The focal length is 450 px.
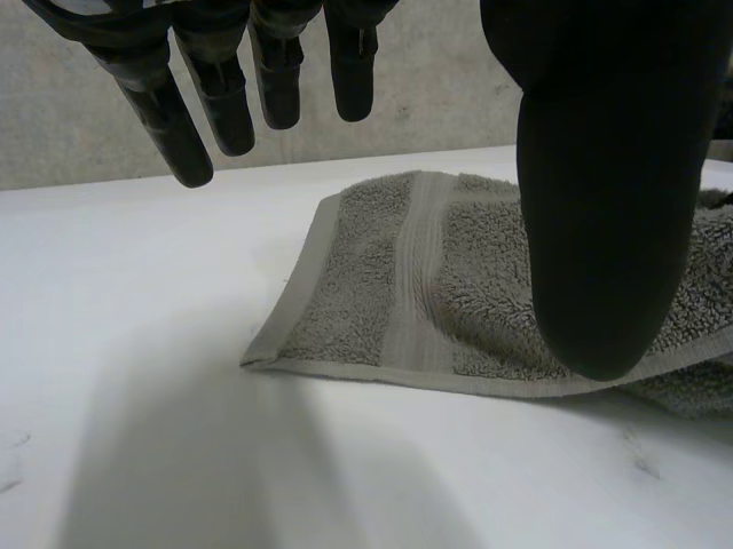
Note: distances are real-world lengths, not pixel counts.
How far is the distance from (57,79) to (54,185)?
14.4 cm

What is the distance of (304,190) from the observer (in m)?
0.59

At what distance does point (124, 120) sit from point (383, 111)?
40.6 cm

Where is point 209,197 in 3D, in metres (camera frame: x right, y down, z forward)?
(-0.201, -0.103, 0.567)

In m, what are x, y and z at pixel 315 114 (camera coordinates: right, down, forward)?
(-0.085, -0.269, 0.737)

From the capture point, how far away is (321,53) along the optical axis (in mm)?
700

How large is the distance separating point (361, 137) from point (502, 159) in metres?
0.25

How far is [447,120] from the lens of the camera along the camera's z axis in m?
0.84

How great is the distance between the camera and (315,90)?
721mm

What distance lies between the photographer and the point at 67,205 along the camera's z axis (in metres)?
0.54

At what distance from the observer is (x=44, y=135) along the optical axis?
608mm

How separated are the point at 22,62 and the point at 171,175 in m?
0.22

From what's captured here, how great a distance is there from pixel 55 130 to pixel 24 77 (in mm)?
69

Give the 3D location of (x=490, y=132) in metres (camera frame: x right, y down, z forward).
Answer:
(0.243, -0.289, 0.883)

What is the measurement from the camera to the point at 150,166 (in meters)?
0.67

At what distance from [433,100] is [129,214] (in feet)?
1.81

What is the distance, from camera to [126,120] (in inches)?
25.14

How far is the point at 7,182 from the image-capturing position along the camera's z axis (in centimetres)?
61.2
